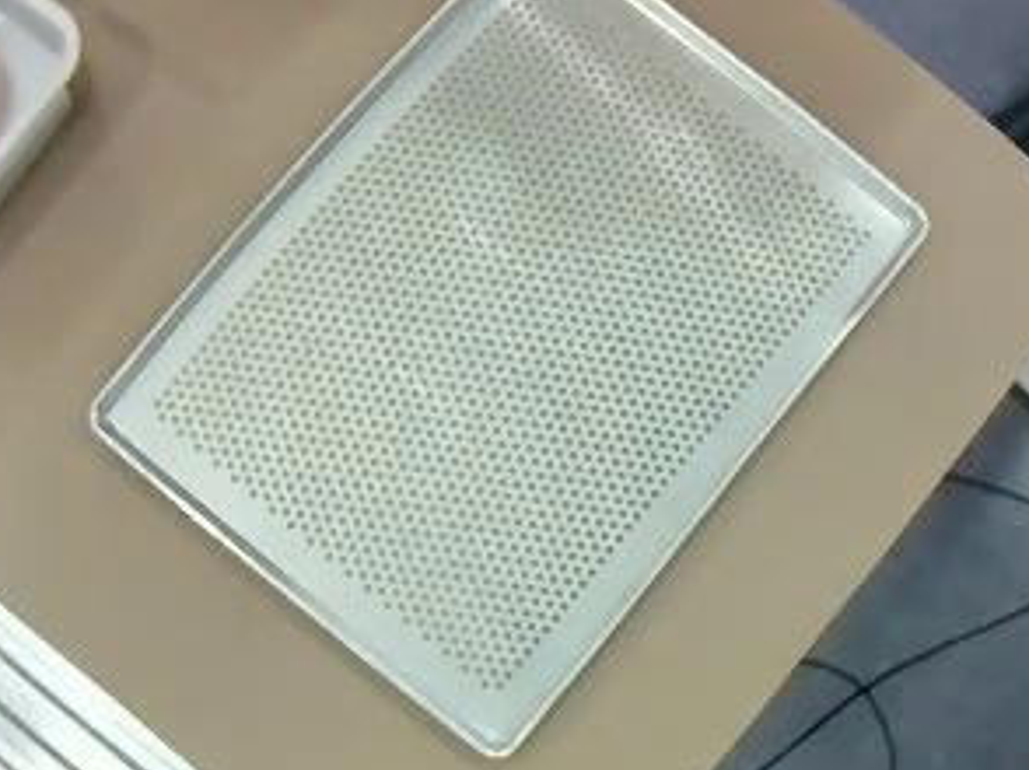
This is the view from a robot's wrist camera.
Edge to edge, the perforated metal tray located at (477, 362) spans 0.408 m.
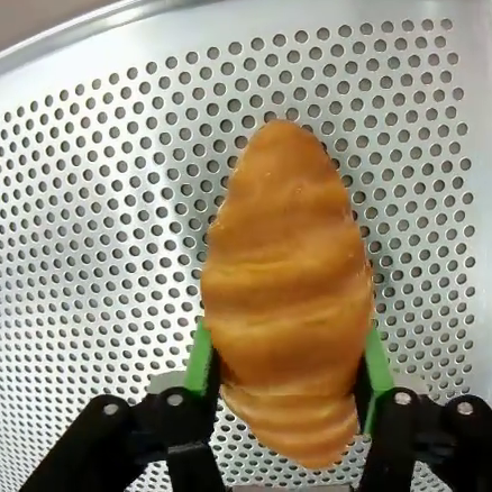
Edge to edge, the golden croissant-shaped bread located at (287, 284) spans 0.054 m.
